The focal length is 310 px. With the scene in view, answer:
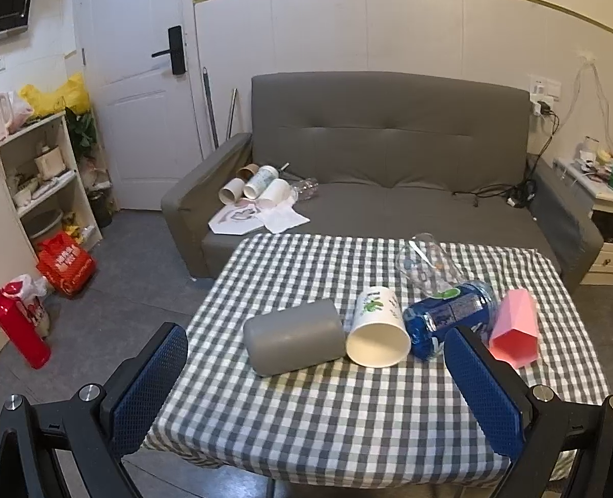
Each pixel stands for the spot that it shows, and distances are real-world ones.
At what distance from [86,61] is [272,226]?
1670 mm

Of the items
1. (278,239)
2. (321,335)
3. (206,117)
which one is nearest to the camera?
(321,335)

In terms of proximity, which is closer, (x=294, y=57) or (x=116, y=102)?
(x=294, y=57)

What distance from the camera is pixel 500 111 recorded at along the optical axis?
0.96 metres

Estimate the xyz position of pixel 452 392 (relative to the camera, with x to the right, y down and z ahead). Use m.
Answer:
(0.161, 0.162, 0.297)

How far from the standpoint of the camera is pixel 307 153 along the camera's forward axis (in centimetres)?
122.9

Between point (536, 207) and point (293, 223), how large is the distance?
0.91 meters

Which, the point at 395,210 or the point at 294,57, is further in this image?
the point at 294,57

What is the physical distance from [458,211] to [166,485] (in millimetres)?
1259

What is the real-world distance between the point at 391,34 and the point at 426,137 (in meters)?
0.45

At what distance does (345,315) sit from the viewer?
16.27 inches

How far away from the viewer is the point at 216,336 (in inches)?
15.38

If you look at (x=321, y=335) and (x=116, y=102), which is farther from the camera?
(x=116, y=102)

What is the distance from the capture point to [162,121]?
4.791ft

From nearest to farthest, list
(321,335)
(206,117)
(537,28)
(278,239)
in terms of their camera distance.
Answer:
(321,335) → (278,239) → (537,28) → (206,117)

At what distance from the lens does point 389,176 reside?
3.870 ft

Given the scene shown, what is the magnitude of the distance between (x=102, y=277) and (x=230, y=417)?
1391mm

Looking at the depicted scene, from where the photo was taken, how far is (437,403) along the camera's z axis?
289mm

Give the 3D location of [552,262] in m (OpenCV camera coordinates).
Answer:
(0.758, 0.049, 0.749)

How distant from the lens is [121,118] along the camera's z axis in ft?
4.92

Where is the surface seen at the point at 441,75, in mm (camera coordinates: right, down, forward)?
(540, -697, 1039)

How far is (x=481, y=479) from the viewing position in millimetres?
218

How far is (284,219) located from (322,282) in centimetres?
58.4
